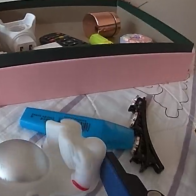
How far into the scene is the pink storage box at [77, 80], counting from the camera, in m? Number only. 0.215
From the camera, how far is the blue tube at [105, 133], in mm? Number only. 171
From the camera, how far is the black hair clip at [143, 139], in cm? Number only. 17.8
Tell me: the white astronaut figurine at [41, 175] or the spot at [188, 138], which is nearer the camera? white astronaut figurine at [41, 175]
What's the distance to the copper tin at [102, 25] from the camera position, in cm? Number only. 32.1
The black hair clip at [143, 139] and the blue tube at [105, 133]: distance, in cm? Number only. 3.7
